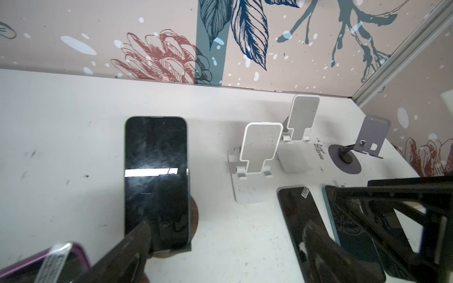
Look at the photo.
Counting items across the picture from one side, which side, left or right, should you count from for the purple phone @ (36,264) to be counted before the dark-screened phone @ (157,176)? left
Using pixel coordinates with the origin at the top-left corner, does the purple phone @ (36,264) have a larger x value than the dark-screened phone @ (157,176)? no
